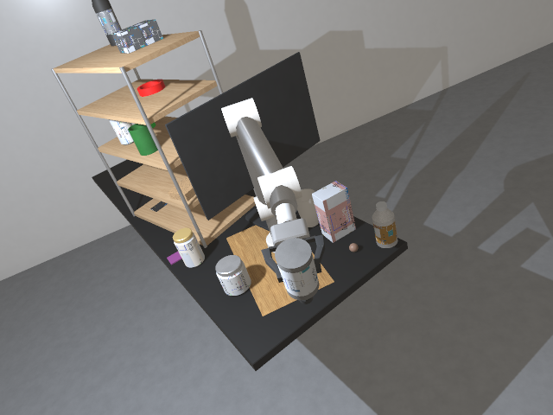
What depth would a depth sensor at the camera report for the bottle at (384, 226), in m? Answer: 1.20
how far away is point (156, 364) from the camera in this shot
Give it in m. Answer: 2.28
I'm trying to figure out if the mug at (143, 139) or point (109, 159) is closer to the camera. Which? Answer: mug at (143, 139)
